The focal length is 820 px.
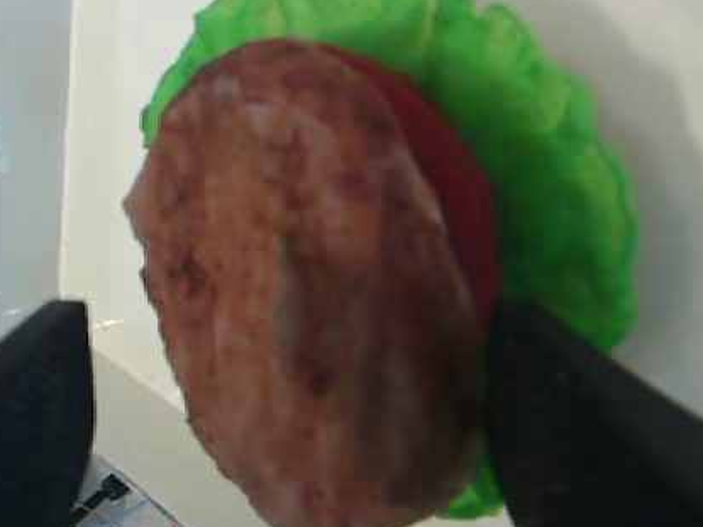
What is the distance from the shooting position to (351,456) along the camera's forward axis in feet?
0.41

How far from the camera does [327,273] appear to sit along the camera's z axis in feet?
0.40

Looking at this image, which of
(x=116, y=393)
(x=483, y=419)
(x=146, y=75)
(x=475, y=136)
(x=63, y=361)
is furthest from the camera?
(x=116, y=393)

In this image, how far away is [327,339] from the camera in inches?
4.79

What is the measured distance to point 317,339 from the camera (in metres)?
0.12

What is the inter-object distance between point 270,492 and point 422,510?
0.076 feet

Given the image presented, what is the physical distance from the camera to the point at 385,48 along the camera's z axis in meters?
0.15

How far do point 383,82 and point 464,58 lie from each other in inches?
0.62

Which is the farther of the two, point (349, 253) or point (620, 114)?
point (620, 114)

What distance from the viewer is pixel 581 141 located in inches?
5.42

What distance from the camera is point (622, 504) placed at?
0.08 metres

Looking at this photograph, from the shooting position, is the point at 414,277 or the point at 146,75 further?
the point at 146,75

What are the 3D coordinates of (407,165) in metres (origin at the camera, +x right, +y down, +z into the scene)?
(0.008, -0.015, 0.123)

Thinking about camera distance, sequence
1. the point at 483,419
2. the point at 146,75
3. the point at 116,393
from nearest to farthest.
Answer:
1. the point at 483,419
2. the point at 146,75
3. the point at 116,393

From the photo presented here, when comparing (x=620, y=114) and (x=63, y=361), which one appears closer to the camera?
(x=63, y=361)

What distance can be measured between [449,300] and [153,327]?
0.17 m

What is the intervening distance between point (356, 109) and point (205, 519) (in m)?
0.16

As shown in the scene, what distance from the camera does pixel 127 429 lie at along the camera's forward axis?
269mm

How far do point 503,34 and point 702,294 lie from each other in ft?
0.20

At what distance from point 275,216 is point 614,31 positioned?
74mm

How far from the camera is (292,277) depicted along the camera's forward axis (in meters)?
0.12

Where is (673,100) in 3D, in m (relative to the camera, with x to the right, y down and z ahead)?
(0.057, -0.029, 0.150)

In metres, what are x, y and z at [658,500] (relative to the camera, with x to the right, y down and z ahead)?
(0.026, 0.020, 0.076)
